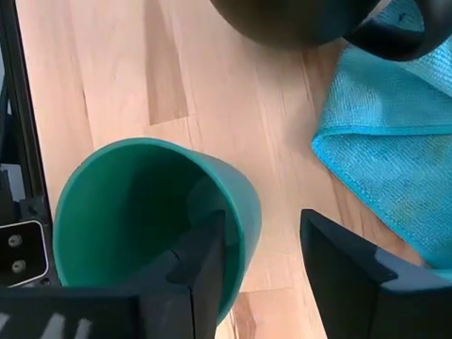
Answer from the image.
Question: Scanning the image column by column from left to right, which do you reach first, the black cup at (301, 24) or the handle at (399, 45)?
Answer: The black cup

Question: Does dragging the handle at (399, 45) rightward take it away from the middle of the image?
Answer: Yes

